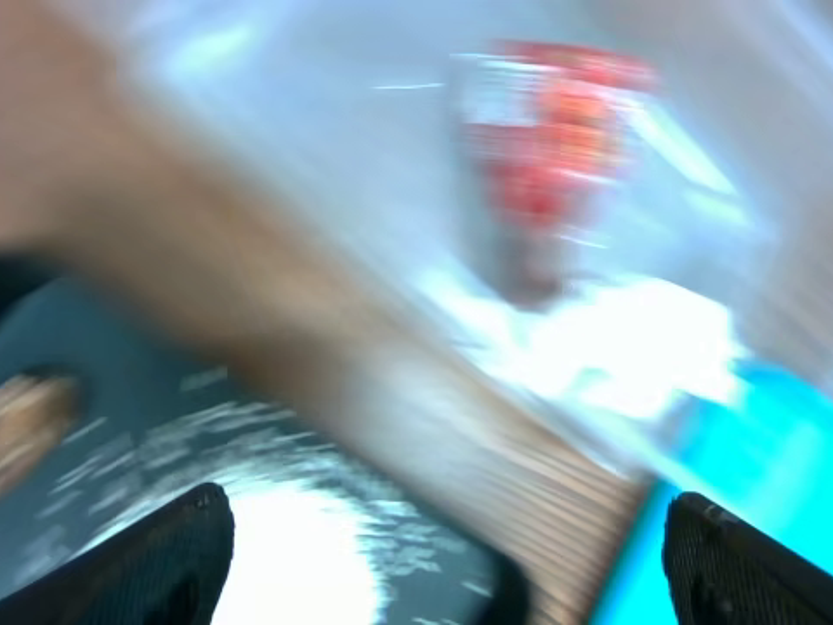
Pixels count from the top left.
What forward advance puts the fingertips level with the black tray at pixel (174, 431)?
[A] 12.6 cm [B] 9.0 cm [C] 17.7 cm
[A] 12.6 cm
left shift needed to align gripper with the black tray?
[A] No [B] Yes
[B] Yes
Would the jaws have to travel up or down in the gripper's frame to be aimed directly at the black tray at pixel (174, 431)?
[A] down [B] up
[A] down
